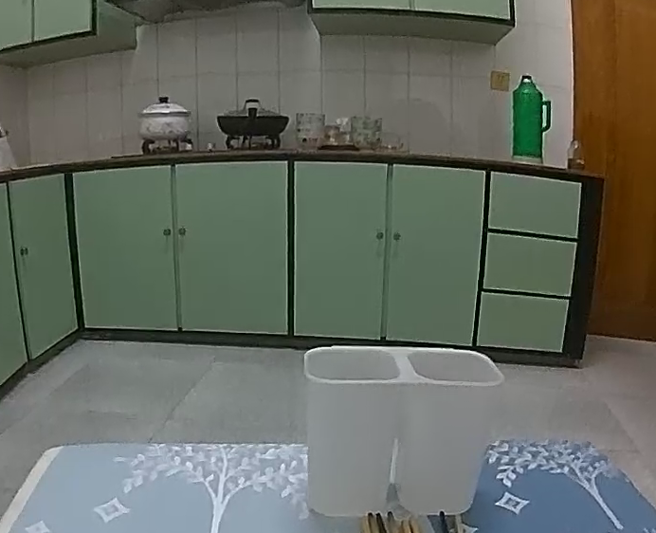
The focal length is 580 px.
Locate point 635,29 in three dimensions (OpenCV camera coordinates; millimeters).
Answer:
(1514, -1238, 2422)

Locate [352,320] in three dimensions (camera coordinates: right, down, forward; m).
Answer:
(0.095, 0.209, 2.287)

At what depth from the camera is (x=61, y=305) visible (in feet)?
7.297

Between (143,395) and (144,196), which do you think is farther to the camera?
(144,196)

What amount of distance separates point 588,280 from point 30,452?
206.1cm

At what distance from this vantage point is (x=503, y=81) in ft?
8.394

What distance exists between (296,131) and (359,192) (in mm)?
501

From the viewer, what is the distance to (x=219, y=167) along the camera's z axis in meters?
2.210

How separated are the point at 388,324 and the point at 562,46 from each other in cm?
159.4

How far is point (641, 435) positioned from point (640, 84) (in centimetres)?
173.1

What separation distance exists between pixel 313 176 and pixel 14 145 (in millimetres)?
1635

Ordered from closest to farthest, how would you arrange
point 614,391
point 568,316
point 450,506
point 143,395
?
point 450,506
point 143,395
point 614,391
point 568,316

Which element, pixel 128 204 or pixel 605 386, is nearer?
pixel 605 386

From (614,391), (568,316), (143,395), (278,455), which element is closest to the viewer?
(278,455)

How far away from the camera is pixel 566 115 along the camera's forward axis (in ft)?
8.383

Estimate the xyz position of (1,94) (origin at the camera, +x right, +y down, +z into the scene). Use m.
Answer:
(-1.578, -0.951, 2.516)

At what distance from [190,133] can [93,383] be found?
132.0cm

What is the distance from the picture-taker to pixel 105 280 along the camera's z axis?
2349 mm

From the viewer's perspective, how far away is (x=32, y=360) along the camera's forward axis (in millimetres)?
1984

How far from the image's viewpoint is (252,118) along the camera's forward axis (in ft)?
7.725

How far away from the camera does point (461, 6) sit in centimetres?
208.5

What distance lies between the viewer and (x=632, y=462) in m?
1.502

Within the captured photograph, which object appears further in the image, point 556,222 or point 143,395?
point 556,222
